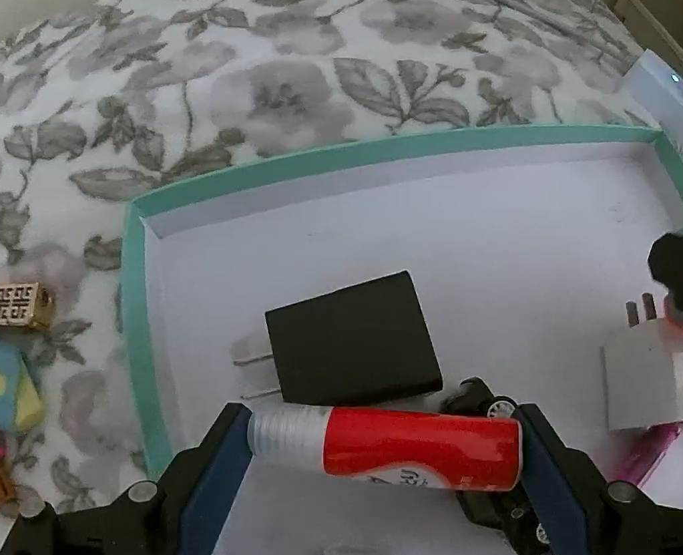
Measured from the camera, the farther of the spot at pixel 304,503 and the spot at pixel 611,336 is the spot at pixel 611,336.
The segment joining the spot at pixel 611,336 and the spot at pixel 673,396 has a length of 54 mm.
The distance between the camera and the spot at pixel 666,473 comes out to 137 mm.
Seen from the camera, of the spot at pixel 576,85 and the spot at pixel 119,447 the further one is the spot at pixel 576,85.
The distance between the camera and the spot at pixel 258,26 comes out to 231 mm.
Measured in 3D, the distance from the spot at pixel 304,503 to the spot at pixel 576,85 is 299 mm.
Relative to the camera, the spot at pixel 673,396 sits at a depth of 111 mm.
